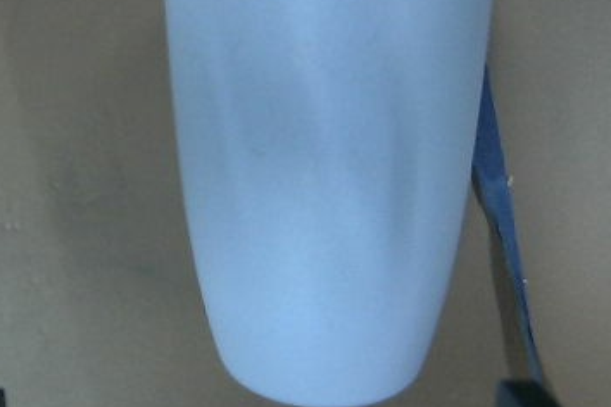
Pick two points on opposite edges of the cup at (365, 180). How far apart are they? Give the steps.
Actual size ≈ 6.8 cm
Edges: (184, 184), (469, 178)
Size in the image = √((469 − 184)² + (184 − 178)²) = 285 px
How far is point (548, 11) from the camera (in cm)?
23.5
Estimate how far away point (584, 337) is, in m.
0.245
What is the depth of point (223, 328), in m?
0.197
